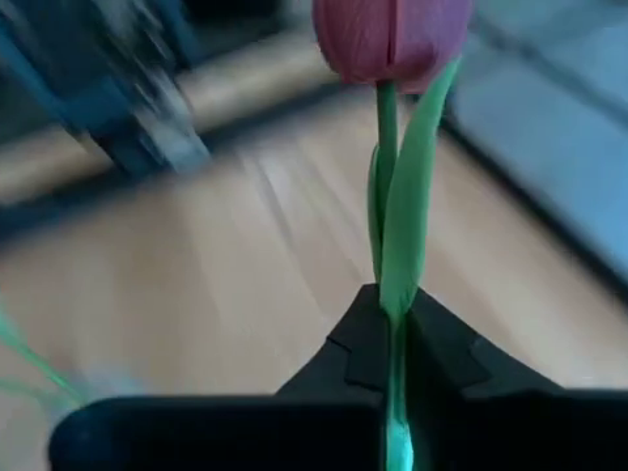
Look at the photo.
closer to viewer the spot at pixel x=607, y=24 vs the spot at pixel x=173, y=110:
the spot at pixel x=173, y=110
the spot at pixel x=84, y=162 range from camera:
60.4 centimetres
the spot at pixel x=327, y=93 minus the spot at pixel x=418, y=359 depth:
52.8 centimetres
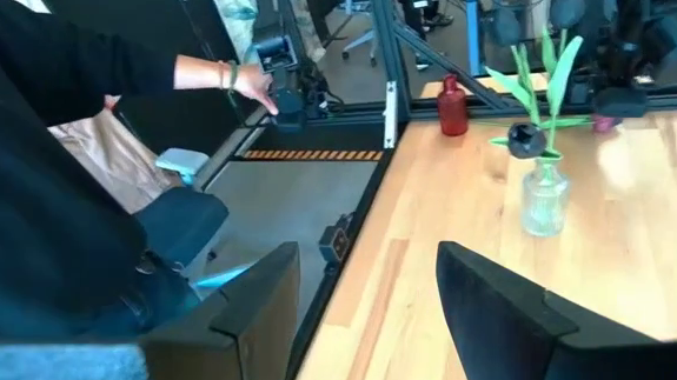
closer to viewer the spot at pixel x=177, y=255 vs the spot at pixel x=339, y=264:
the spot at pixel x=339, y=264
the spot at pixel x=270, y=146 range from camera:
288.4 centimetres
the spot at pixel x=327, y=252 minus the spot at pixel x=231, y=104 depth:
-238.3 centimetres
